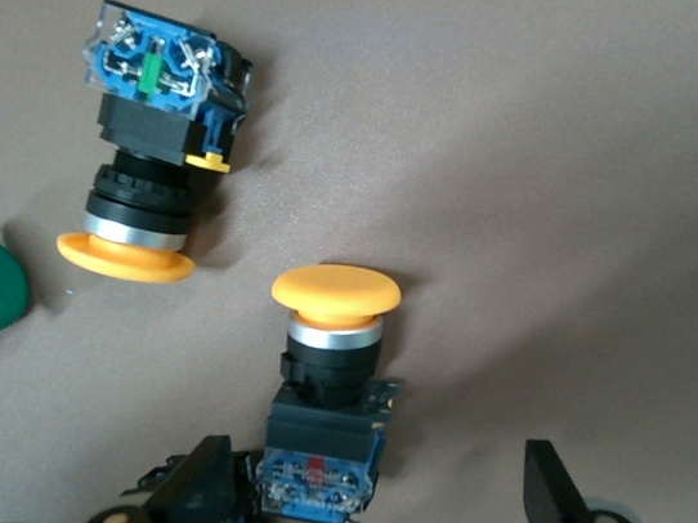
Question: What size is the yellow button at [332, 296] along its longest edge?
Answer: Probably 3.7cm.

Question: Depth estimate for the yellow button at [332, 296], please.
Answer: It's 14.3cm away.

